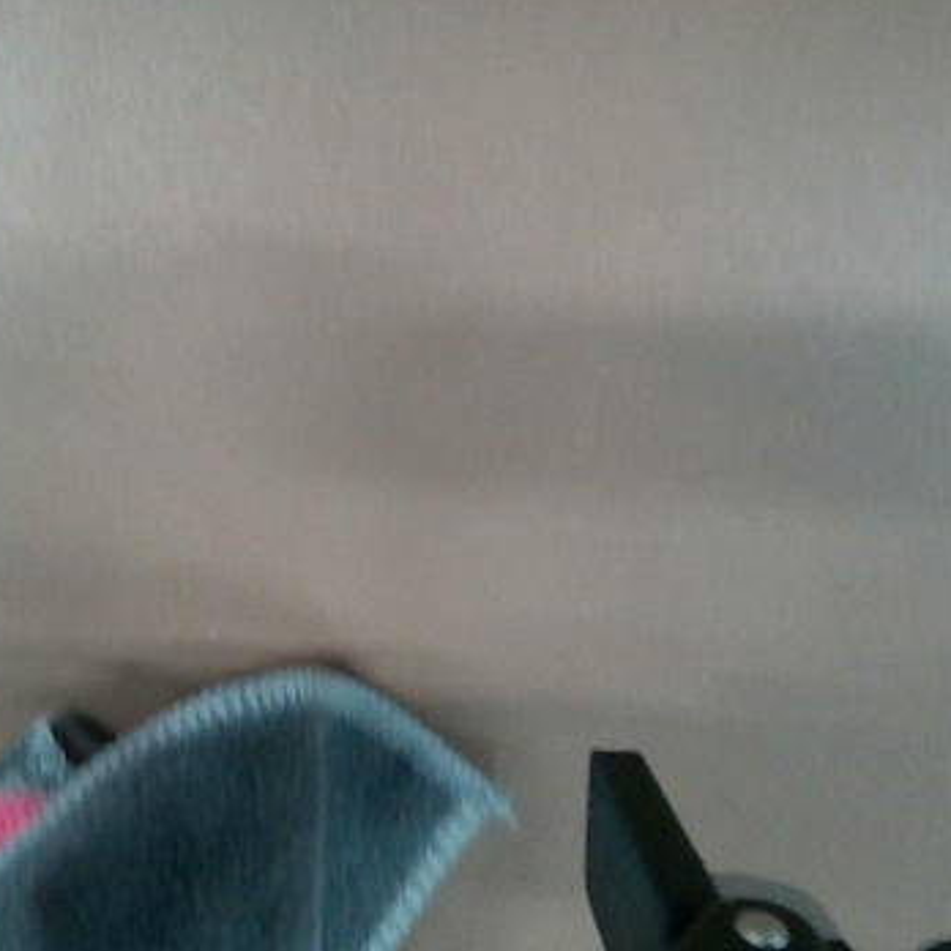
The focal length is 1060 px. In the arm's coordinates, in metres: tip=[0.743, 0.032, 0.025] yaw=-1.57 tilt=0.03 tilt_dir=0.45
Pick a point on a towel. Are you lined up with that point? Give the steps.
Towel: pixel (219, 878)
Spot straight below the gripper: (297, 721)
Error right in the image ≈ -0.013 m
Error up in the image ≈ -0.023 m
Image right, in the arm's axes = (cos(yaw), sin(yaw)) = (cos(-1.57), sin(-1.57)) = (0.001, -1.000)
Image up, in the arm's axes = (-sin(yaw), cos(yaw)) = (1.000, 0.001)
Move = error right * image right + error up * image up = -0.013 * (0.001, -1.000) + (-0.023) * (1.000, 0.001) = (-0.023, 0.013) m
Goal = tip + move = (0.743, 0.032) + (-0.023, 0.013) = (0.720, 0.045) m
Length of the move = sqrt((-0.023)^2 + 0.013^2) = 0.026 m
Lined up (within 0.02 m)? 0.026 >= 0.02, so no
